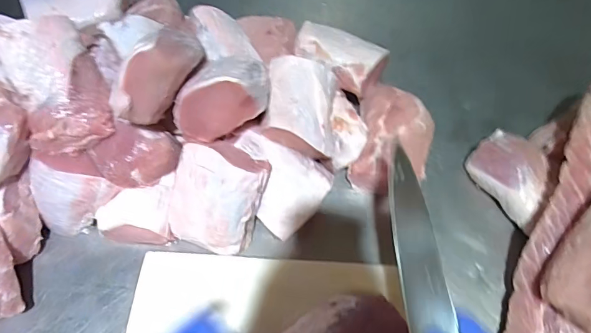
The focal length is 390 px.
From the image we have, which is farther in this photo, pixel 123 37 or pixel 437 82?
pixel 437 82

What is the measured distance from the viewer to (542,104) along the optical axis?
0.724m

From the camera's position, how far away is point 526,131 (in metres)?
0.677

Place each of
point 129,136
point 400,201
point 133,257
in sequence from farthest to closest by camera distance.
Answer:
point 133,257 → point 129,136 → point 400,201

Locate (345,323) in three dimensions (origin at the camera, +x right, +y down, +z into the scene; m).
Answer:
(0.060, 0.188, 0.470)

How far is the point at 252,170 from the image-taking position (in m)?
0.510

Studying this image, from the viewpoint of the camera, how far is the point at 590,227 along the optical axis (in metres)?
0.475

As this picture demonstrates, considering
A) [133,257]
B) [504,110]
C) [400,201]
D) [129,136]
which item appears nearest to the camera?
[400,201]

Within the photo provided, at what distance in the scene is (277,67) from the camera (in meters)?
0.575

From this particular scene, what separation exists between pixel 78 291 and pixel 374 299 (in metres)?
0.404

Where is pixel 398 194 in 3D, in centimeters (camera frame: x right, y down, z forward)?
(12.1, 3.4, 46.6)

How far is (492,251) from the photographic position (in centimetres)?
58.9

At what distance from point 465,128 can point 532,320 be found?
0.327m

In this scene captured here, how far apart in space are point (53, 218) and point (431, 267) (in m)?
0.497

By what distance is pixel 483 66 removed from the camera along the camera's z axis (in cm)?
77.4

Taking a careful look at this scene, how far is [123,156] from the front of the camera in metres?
0.517

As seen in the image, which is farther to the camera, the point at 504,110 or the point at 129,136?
the point at 504,110

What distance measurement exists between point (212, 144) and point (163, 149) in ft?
0.218

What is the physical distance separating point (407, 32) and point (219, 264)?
22.76 inches

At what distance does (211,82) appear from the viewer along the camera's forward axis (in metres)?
0.477

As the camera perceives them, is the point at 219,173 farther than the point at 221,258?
No

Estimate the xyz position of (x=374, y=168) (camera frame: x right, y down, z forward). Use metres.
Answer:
(0.116, 0.003, 0.581)

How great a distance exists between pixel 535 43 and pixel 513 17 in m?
0.076
